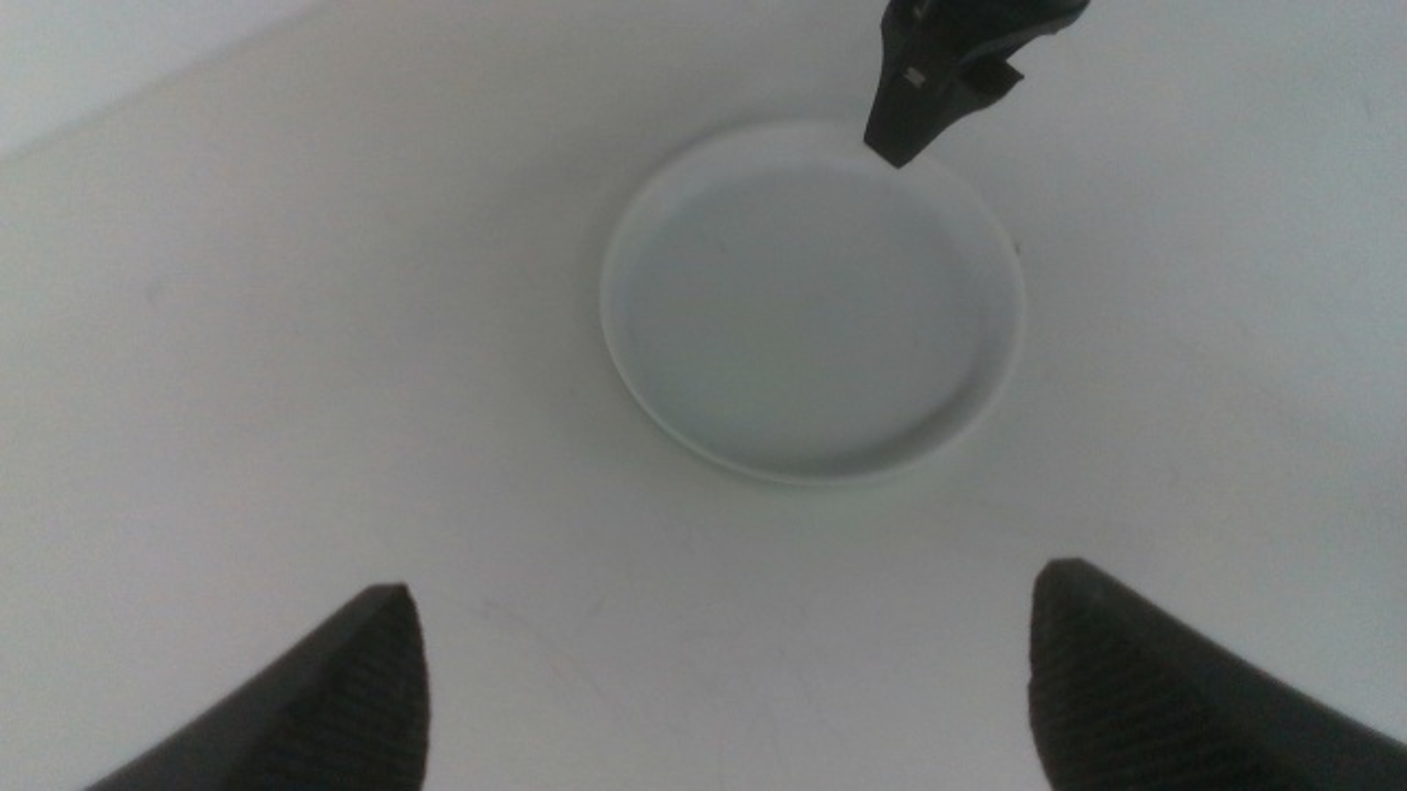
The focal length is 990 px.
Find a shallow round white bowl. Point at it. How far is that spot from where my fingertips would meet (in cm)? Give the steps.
Where the fingertips would meet: pixel (736, 655), depth ≈ 11.9 cm
Shallow round white bowl: pixel (814, 275), depth ≈ 48.9 cm
Ahead = object depth - fingertip depth = 48.9 - 11.9 = 37.0 cm
Right of the fingertips ≈ 5.1 cm
Down from the fingertips ≈ -9.0 cm
Distance = √(ahead² + right² + down²) = √(37.0² + 5.1² + (-9.0)²) = 38.4 cm
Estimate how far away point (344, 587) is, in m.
0.421
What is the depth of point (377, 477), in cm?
44.5
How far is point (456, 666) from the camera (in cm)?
40.5
